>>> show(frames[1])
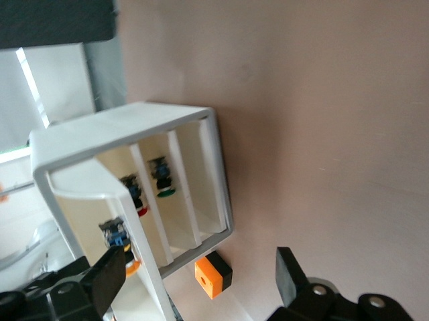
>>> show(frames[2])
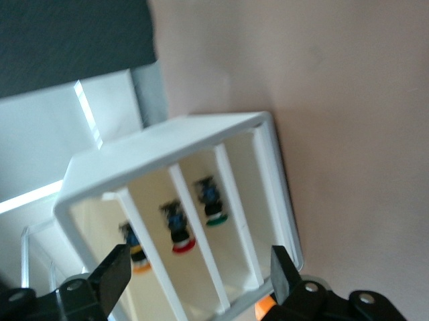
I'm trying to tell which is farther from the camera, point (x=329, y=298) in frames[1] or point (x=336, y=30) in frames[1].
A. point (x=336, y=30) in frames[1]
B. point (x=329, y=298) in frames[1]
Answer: A.
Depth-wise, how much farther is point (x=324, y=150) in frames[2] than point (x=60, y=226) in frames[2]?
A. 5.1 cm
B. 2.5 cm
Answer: A.
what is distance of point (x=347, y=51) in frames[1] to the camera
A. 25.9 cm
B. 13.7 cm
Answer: A.
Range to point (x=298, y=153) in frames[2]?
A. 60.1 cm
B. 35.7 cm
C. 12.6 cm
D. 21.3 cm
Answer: B.
